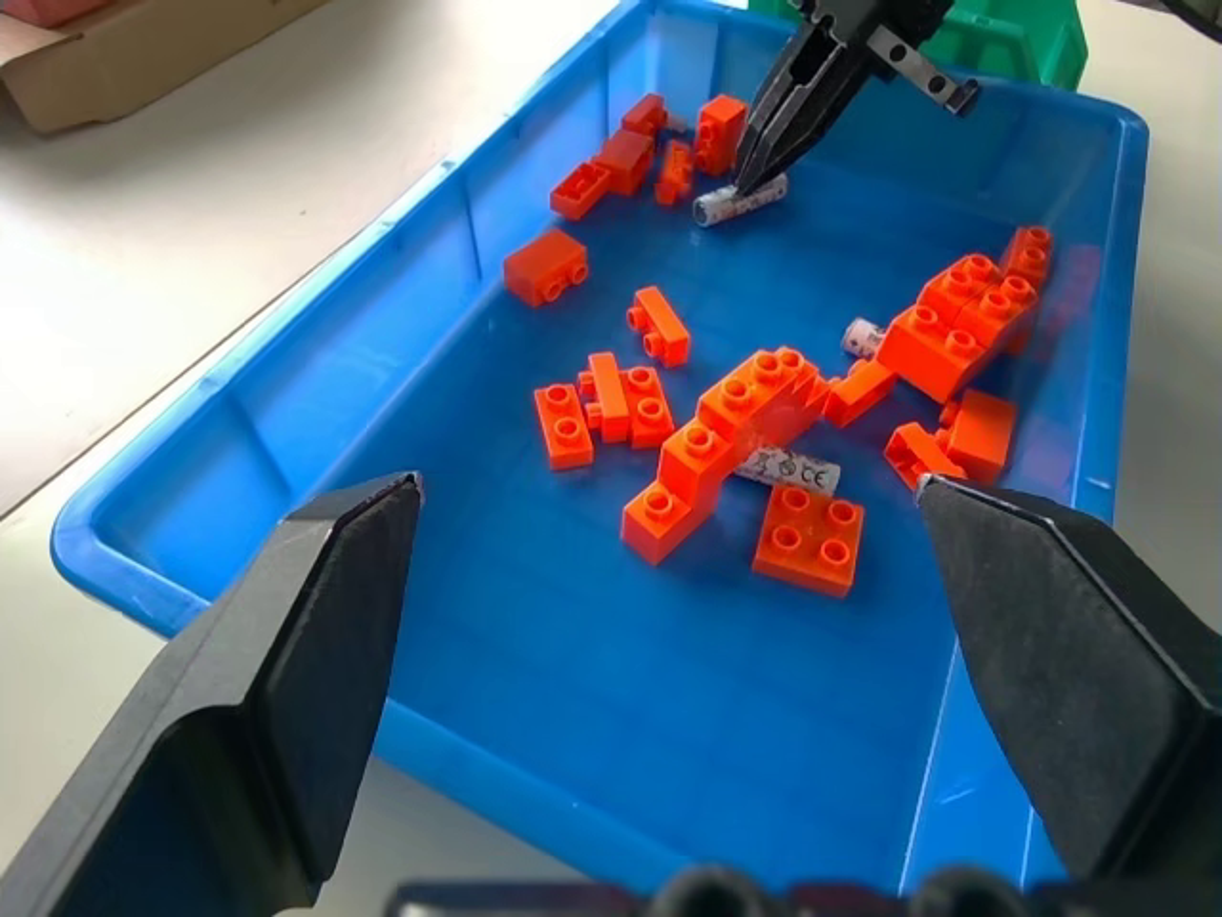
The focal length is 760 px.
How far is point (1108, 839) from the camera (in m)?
0.065
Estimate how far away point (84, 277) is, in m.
0.320
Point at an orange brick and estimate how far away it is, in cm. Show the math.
Pixel: (808, 545)
Edges: (762, 526), (857, 553)
Size in the image = sqrt((857 - 762)^2 + (553 - 526)^2) = 99 px
Physical size ≈ 3.0 cm
Distance from the camera = focal length * physical size / size in the image = 760 * 3.0 / 99 = 23.0 cm
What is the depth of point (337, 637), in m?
0.072
